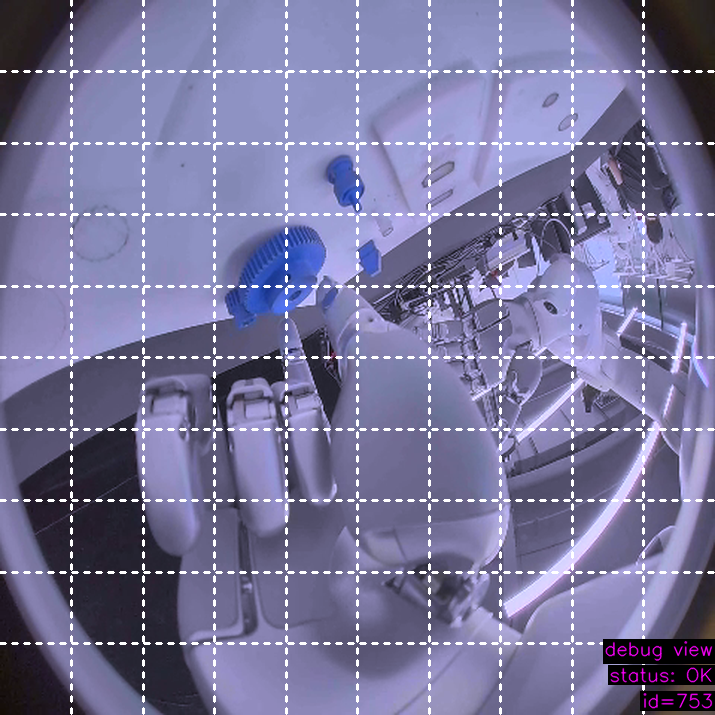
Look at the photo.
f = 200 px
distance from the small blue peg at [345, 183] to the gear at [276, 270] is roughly 5.5 centimetres
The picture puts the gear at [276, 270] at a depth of 10.8 centimetres.
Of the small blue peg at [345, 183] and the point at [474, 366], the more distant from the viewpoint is the point at [474, 366].
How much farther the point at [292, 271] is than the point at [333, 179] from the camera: 3.0 centimetres.
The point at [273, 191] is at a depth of 7.3 centimetres.
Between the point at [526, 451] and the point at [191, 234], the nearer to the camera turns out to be the point at [191, 234].
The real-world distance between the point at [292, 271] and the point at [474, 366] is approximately 23.5 centimetres.
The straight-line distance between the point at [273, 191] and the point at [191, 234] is 3.9 centimetres.
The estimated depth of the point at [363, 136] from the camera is 6.6 centimetres.
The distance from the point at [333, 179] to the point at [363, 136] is 2.2 centimetres.
